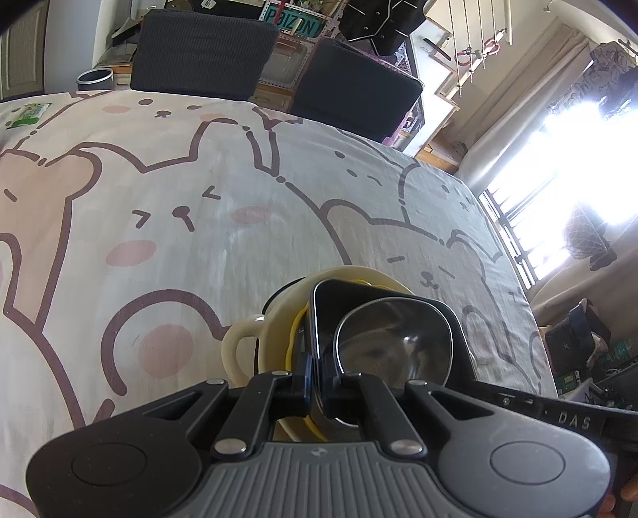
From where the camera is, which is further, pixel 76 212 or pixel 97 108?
pixel 97 108

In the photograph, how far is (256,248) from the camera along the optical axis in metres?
0.30

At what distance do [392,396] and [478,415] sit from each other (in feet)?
0.09

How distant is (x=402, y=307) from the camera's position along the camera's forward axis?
7.52 inches

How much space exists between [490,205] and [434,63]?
1492 millimetres

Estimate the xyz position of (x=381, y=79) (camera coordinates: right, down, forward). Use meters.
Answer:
(0.200, -0.679, 0.763)

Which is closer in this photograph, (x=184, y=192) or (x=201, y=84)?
(x=184, y=192)

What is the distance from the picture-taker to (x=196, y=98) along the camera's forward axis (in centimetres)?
39.5

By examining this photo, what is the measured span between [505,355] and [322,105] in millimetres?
903

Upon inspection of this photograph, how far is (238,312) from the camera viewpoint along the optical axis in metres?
0.26

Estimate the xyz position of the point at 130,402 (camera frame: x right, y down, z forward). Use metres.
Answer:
(-0.142, 0.084, 0.181)

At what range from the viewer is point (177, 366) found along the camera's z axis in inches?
8.34

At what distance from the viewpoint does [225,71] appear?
636 mm

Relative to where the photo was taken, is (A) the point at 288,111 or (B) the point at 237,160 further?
(A) the point at 288,111

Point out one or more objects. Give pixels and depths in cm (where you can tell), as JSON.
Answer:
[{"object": "square dish", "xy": [326, 300], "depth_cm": 18.5}, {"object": "cream bowl", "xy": [279, 318], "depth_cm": 20.2}, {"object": "hanging laundry rack", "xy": [478, 52]}, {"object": "bear-print cloth", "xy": [160, 179], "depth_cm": 29.0}, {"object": "cartoon-bear cloth", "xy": [168, 223], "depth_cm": 26.9}]

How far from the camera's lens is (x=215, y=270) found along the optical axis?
269 millimetres

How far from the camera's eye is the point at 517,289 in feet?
1.70

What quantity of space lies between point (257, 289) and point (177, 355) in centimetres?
9.9
